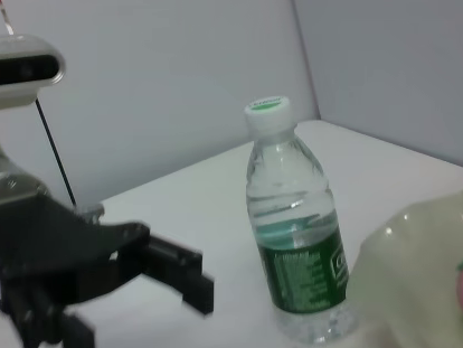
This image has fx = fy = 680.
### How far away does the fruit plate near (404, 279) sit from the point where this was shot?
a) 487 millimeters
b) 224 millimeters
a

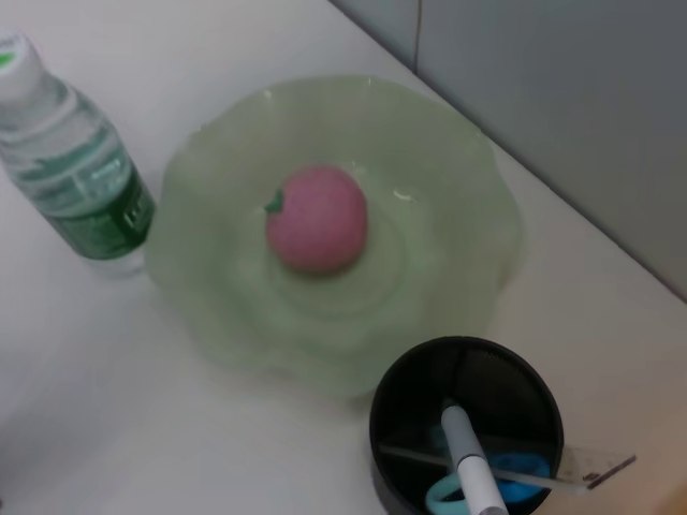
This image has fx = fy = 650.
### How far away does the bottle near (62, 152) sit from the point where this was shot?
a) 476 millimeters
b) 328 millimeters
b

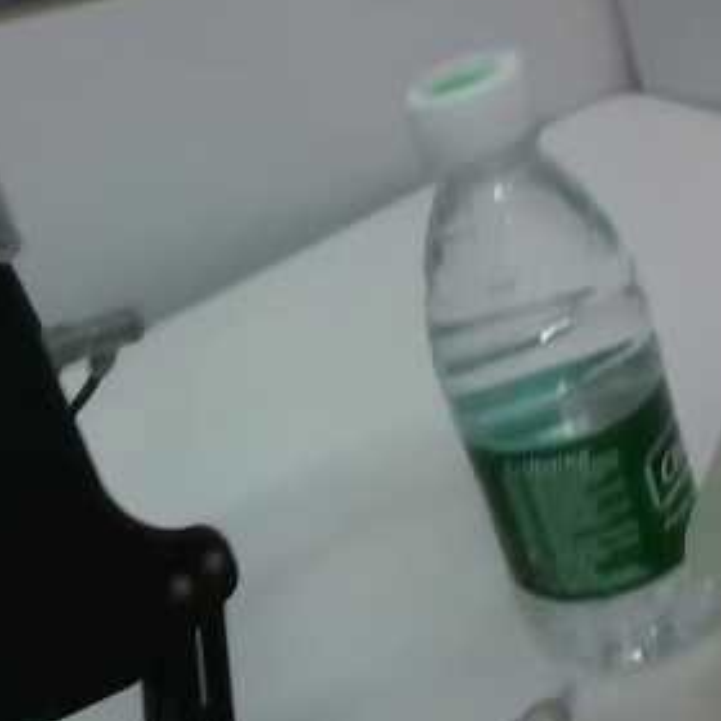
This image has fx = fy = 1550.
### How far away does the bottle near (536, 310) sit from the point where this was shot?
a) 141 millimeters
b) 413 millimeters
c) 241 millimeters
b

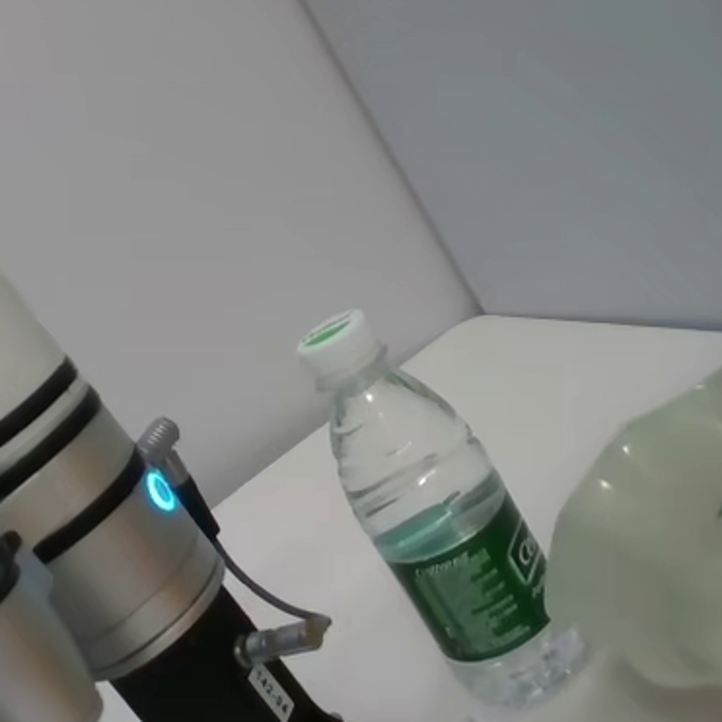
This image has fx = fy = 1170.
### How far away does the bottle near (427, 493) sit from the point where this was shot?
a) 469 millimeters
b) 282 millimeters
a

